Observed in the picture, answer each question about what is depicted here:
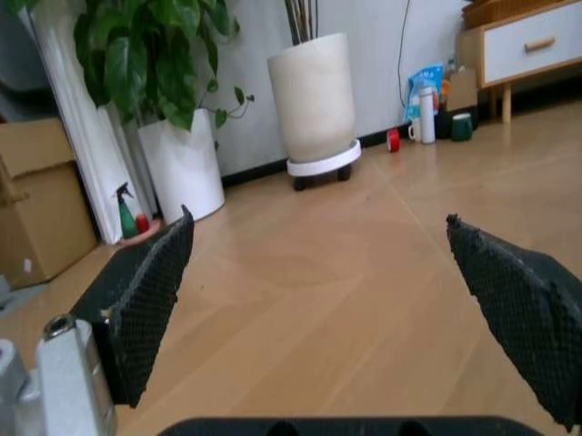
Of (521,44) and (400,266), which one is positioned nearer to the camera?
(400,266)

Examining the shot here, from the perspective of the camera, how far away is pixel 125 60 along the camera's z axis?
1.248 m

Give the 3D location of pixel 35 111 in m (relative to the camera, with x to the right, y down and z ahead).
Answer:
(-1.432, -0.455, 1.630)

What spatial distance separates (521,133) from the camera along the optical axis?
4.497 feet

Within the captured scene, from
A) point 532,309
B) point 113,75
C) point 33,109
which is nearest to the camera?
point 532,309

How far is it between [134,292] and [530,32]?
6.310 feet

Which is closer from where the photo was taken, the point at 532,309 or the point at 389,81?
the point at 532,309

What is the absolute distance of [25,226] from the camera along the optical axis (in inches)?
51.16

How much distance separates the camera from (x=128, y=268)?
8.7 cm

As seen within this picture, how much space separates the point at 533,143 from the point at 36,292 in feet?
7.273

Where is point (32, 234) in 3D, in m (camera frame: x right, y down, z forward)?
(-1.178, 0.053, 1.321)

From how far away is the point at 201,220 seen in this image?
157.2 cm

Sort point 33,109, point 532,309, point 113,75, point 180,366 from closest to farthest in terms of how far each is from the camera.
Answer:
point 532,309, point 180,366, point 113,75, point 33,109

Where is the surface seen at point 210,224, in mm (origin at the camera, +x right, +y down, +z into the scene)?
(-400, 20, 1474)

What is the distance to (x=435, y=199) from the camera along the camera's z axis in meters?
1.047

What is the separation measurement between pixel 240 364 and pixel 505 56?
1.657m

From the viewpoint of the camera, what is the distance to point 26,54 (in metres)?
1.600

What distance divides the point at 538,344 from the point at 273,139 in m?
1.918

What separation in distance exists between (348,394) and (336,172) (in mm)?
1206

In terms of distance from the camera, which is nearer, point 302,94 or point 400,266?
point 400,266

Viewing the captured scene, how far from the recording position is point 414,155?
1.518 meters

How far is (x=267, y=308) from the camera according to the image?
77.8 cm

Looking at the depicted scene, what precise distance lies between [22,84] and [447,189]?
211.0cm
